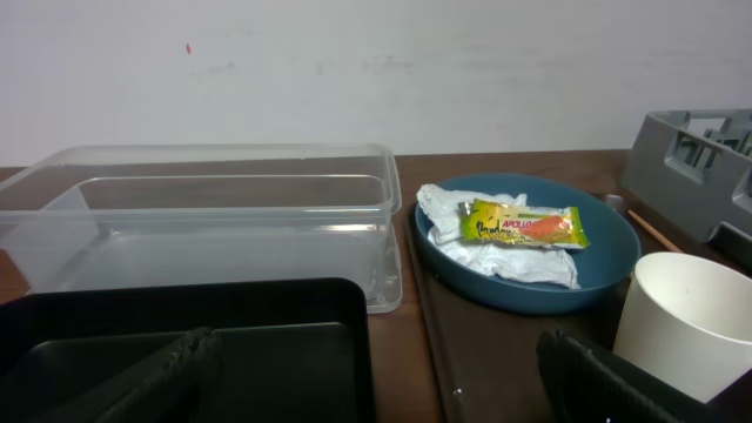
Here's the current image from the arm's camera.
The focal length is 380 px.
Prompt: To move the dark blue plate at (604,262) to the centre of the picture, should it be slid left or right?
Response: left

Prompt: Suppose the white tissue at (521,263) were placed in the cup at (685,323)'s spot. Would it appear larger in the camera image than it does now?
Response: yes

Prompt: To get the dark blue plate at (604,262) centred in the shot as soon as possible, should the camera turn left or right?
Response: right

Prompt: Seen from the wrist camera, if the arm fetches the white tissue at (521,263) and brings it back to the gripper's starting point, is the trip back a move to the left?
Response: yes

Prompt: Reading the photo right to left like a line of Arabic text, do you come to the cup at (685,323) before or after the photo's centre?
Response: before

Prompt: Adding atmospheric haze in post, where far objects fade toward gray, which of the cup at (685,323) or the white tissue at (521,263) would keep more of its original color?
Response: the cup

